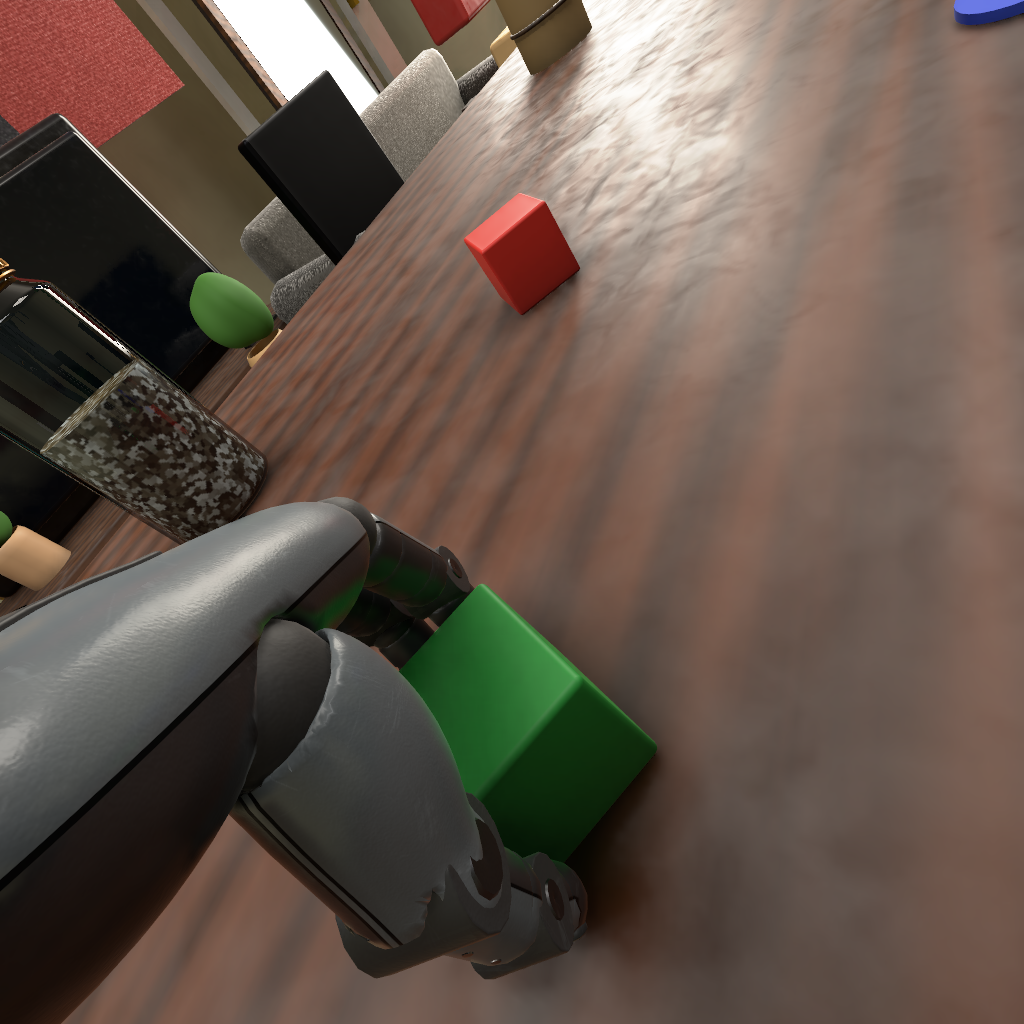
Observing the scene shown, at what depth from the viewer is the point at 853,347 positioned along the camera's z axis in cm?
20.8

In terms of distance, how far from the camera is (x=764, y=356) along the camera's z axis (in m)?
0.230

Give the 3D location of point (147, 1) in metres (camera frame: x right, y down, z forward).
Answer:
(-1.636, -2.291, 2.505)

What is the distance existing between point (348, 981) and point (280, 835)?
0.131 m

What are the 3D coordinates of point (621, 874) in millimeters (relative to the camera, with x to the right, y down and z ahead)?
(28, 94, 145)

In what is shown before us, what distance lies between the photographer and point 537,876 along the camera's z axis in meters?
0.118

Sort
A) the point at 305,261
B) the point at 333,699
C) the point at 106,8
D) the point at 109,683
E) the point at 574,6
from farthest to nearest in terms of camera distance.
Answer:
the point at 106,8, the point at 305,261, the point at 574,6, the point at 333,699, the point at 109,683

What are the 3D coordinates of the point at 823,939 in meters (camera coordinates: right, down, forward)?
(0.065, 0.090, 0.117)

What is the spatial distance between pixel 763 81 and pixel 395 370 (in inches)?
13.22

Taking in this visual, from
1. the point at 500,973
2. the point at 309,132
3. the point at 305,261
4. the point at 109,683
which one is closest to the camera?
the point at 109,683

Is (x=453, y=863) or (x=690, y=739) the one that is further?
(x=690, y=739)

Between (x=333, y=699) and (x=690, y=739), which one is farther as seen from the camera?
(x=690, y=739)

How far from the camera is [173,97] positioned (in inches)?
132.65

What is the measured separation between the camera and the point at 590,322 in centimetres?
32.4

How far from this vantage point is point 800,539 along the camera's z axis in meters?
0.173

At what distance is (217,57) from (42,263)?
111.64 inches

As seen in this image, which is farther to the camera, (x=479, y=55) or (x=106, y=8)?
(x=479, y=55)

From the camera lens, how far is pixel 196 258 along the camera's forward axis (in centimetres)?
211.4

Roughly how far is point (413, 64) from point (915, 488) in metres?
3.204

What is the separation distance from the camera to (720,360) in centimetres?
24.3

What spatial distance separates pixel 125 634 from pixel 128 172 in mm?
4243

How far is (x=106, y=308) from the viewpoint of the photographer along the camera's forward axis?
1885mm

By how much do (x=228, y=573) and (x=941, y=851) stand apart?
0.148m
